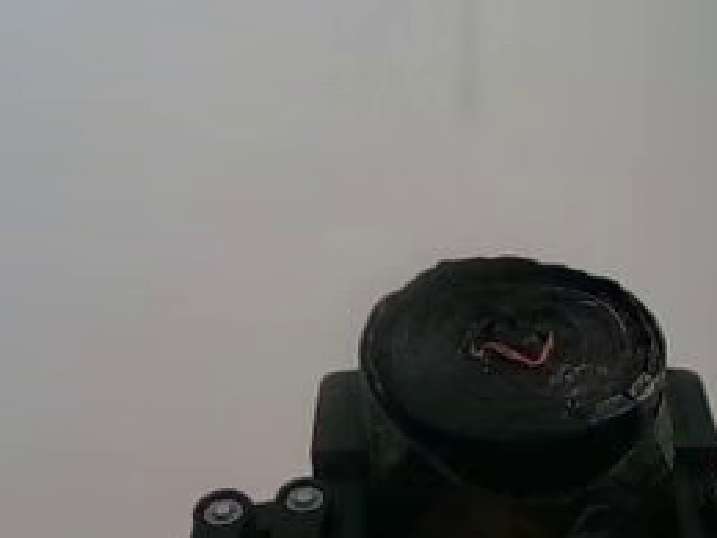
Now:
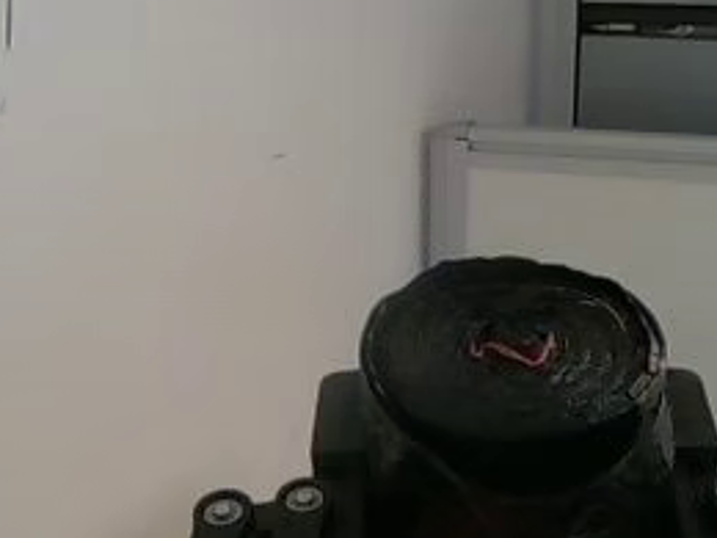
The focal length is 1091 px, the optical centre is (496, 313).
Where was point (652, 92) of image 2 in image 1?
out of view
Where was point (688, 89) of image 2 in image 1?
out of view
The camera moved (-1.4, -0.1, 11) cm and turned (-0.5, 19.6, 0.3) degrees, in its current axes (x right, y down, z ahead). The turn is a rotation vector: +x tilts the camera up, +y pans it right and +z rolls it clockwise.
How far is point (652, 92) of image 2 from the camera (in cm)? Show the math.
In image 1: out of view, so can't triangulate
Depth by eye ≈ 116.3 cm
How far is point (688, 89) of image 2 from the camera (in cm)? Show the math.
In image 1: out of view, so can't triangulate
Depth by eye ≈ 115.6 cm
